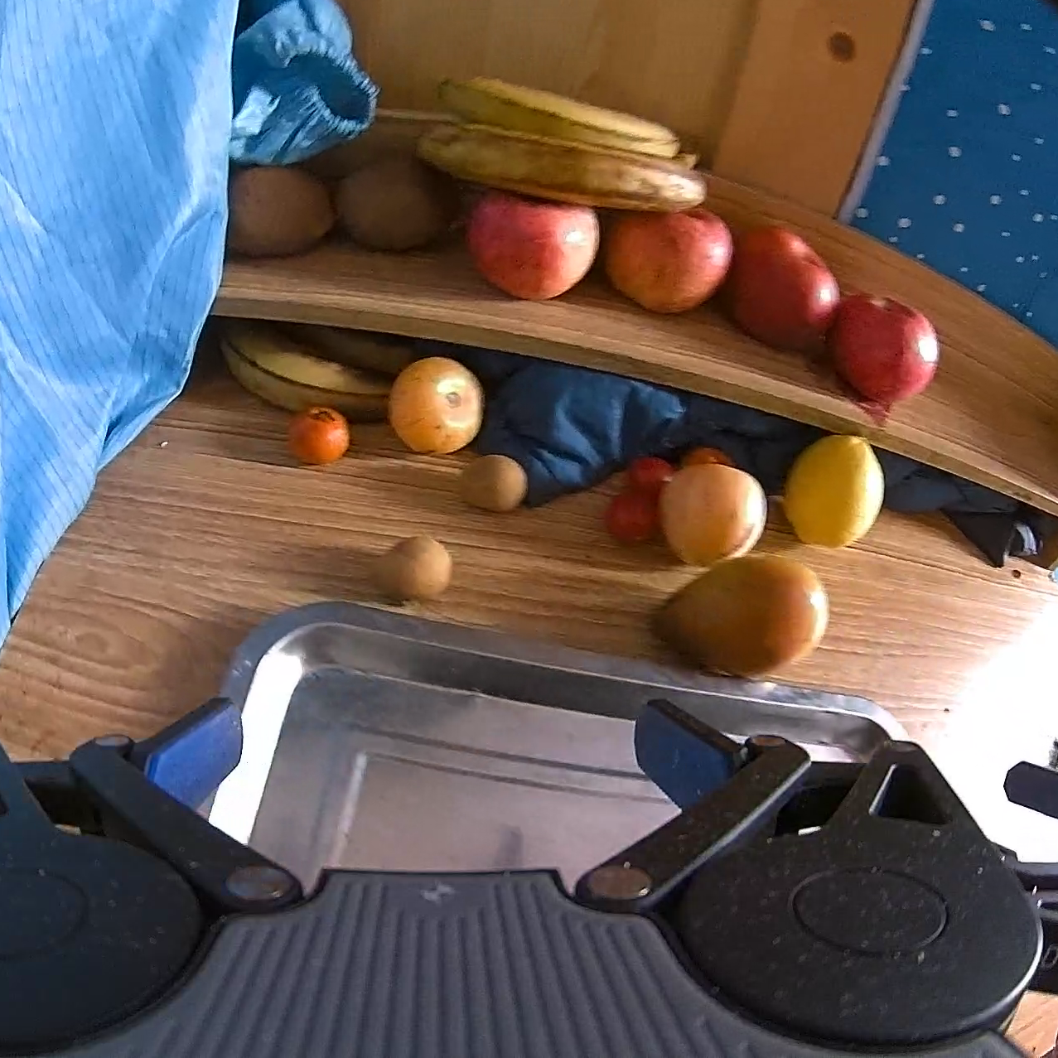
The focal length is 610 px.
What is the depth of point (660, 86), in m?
0.247
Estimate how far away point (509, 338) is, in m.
0.268
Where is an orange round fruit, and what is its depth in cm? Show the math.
Location: (320, 431)
Opposite edges: (287, 435), (349, 435)
Apparent size = 349 − 287 = 62 px
Actual size ≈ 2.9 cm
Depth = focal length × actual size / apparent size = 610 × 2.9 / 62 = 28.5 cm
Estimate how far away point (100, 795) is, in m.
0.075
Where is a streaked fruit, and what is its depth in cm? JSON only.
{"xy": [490, 102], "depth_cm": 22.7}
